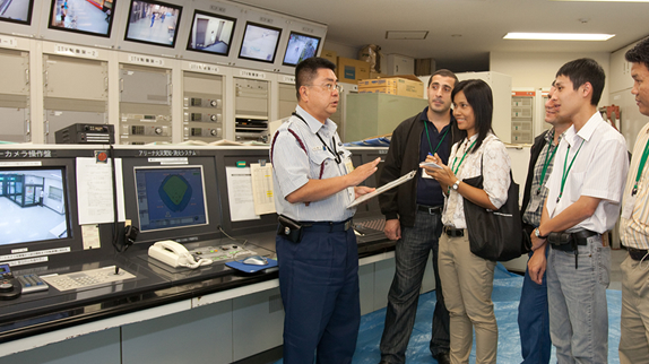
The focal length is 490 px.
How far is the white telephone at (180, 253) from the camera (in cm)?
206.1
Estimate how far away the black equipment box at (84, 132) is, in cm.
220.7
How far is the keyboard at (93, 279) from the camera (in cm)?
180.5
